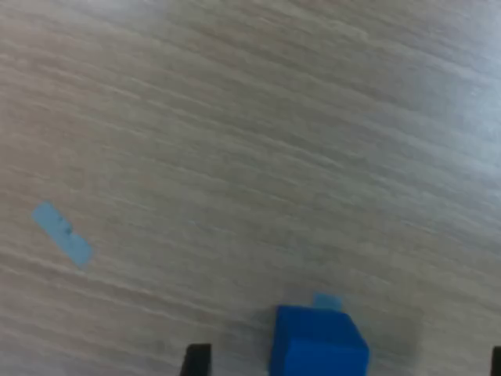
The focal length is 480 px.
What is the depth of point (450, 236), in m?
0.167
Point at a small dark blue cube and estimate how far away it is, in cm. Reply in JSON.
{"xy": [318, 342], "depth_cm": 14.2}
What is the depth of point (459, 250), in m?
0.168
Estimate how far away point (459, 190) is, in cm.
16.4
